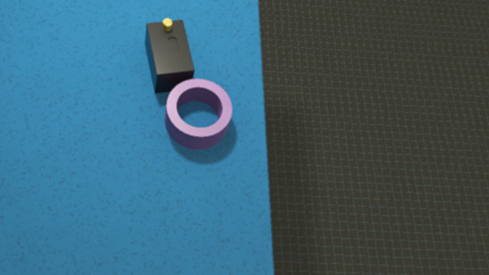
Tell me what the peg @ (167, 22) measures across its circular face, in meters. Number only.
0.016
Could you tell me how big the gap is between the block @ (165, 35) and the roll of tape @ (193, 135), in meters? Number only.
0.008
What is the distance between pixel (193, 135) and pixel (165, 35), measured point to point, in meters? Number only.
0.187
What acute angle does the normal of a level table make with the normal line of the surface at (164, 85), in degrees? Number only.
90
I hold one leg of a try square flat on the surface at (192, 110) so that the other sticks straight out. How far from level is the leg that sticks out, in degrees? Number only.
90
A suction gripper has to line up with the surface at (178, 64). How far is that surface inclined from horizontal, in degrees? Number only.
0
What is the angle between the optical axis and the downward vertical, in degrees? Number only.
28
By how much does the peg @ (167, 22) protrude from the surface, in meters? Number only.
0.015
